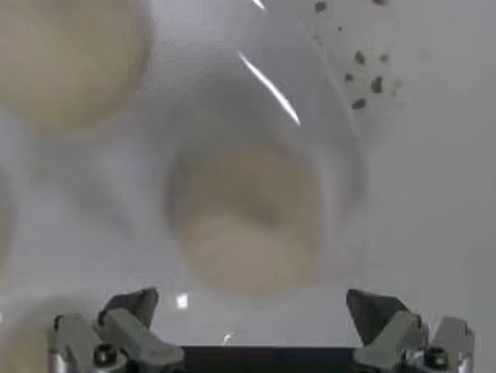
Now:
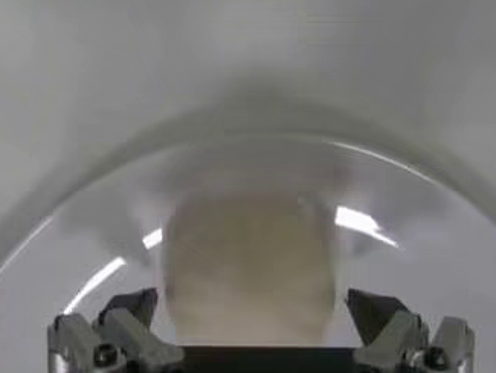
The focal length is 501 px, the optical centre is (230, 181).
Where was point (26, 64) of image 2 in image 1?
out of view
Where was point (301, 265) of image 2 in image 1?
[113, 50]
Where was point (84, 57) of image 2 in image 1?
out of view
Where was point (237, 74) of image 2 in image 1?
out of view
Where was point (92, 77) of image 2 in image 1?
out of view
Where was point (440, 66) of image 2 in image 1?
out of view
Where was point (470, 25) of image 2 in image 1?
out of view
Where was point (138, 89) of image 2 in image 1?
out of view
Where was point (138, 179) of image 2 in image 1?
out of view
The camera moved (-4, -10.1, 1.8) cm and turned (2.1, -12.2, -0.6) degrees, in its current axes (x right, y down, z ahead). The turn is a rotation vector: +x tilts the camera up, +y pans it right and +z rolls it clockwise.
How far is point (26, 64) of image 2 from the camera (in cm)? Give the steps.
Same point in image 1: out of view, so can't triangulate
Estimated depth ≈ 25.6 cm
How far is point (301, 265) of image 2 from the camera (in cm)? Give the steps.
Same point in image 1: (113, 50)
Lens distortion: small
Corrected for the turn = (113, 50) rotated by (-2.1, 12.2, 0.6) degrees = (224, 72)
Disparity in y = 72 - 265 = -193 px
Pixels from centre = 72 - 181 = -109 px
Depth = (focal length * move down - pixels from centre * move ahead) / disparity = (501 * (-10.1) - (-109) * 1.8) / (-193) = (-5060.1 - (-196.2)) / (-193) = -4863.9 / (-193) = 25.2 cm
